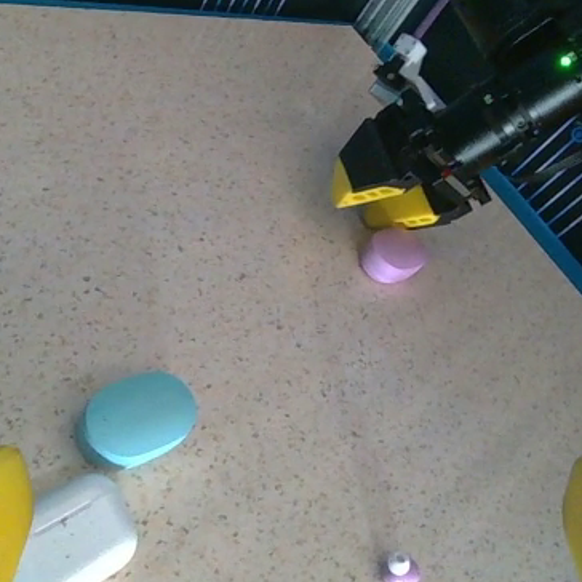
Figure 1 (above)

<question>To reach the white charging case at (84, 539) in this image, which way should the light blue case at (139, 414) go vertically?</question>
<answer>down</answer>
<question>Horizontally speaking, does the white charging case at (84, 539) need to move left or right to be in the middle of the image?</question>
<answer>right</answer>
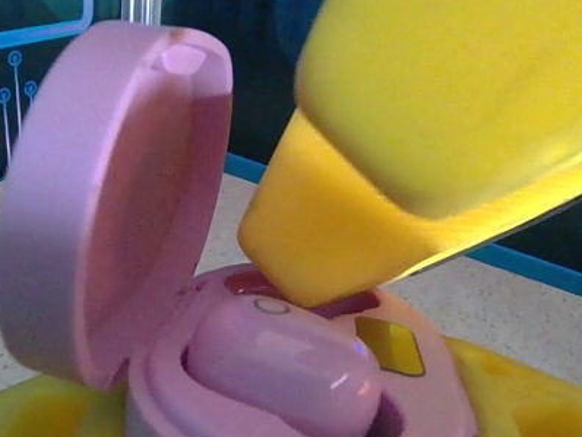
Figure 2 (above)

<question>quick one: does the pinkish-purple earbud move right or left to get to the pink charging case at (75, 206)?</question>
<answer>left</answer>
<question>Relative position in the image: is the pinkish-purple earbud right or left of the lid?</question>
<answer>right</answer>
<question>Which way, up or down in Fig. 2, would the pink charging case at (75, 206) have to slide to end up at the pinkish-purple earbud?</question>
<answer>down</answer>
